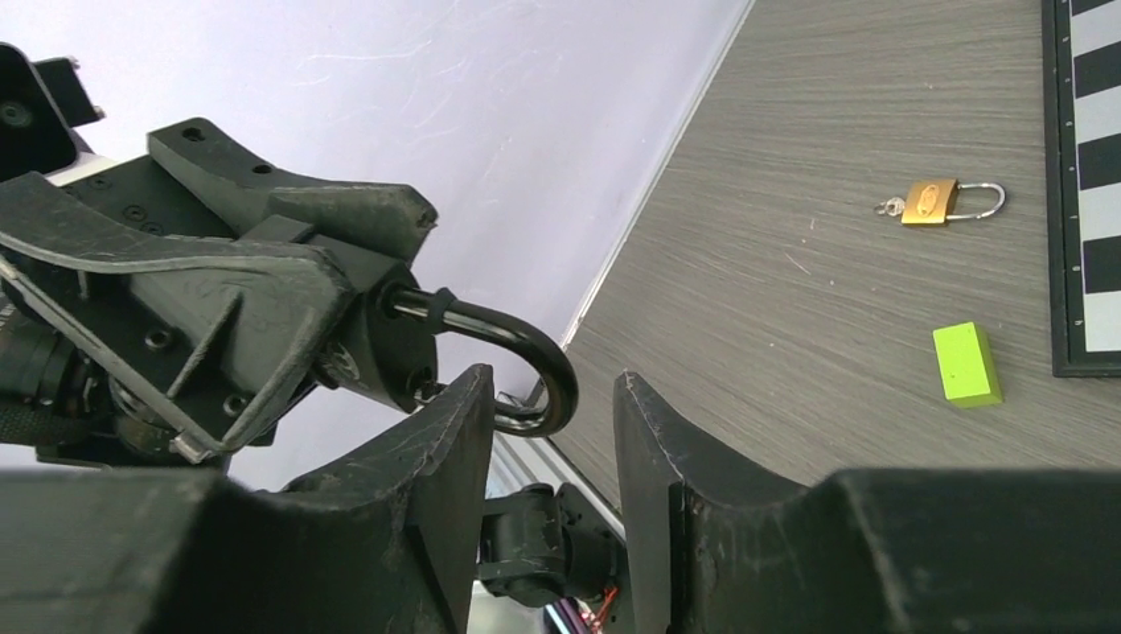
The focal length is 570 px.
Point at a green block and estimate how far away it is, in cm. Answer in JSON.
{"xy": [970, 383], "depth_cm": 35.9}
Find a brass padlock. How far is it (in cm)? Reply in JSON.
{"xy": [928, 208], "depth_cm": 43.2}
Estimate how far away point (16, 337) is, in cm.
21.7
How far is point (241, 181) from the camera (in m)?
0.19
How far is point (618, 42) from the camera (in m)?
0.72
